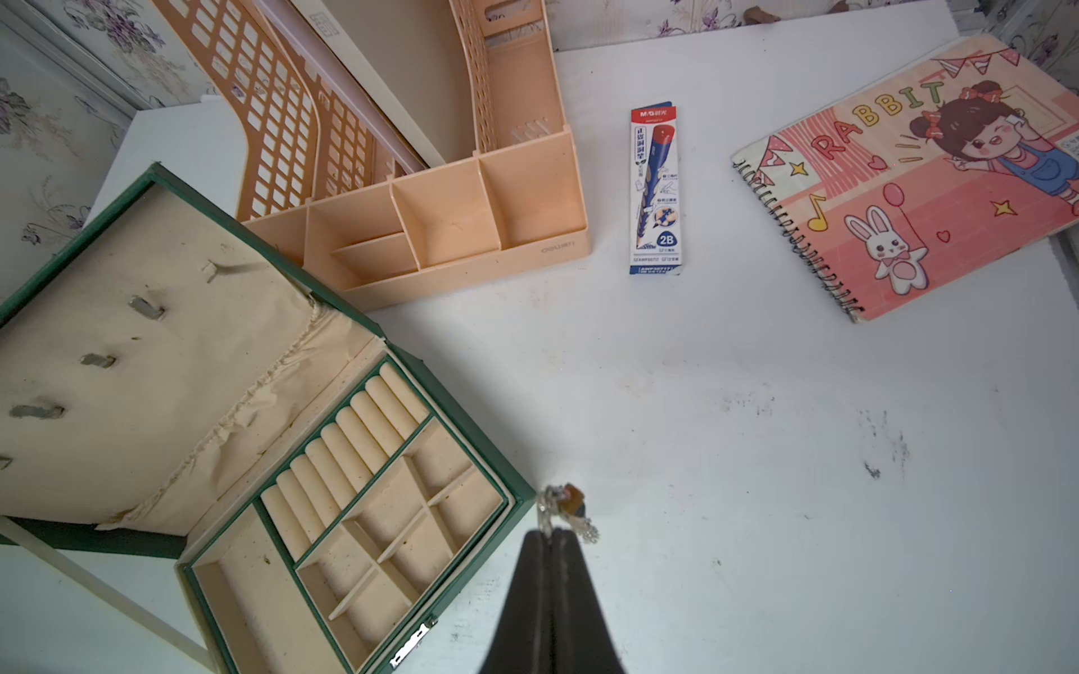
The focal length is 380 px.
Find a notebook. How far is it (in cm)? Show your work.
Location: (916, 181)
Endpoints: (881, 80), (975, 269)
Span in pixels = √((975 − 881)² + (269 − 80)²) = 211 px
Physical span ≈ 20.2 cm
Depth = focal length × physical span ÷ span in pixels = 380 × 20.2 ÷ 211 = 36.4 cm
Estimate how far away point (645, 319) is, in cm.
35.1
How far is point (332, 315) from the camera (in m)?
0.30
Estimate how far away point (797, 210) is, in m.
0.35
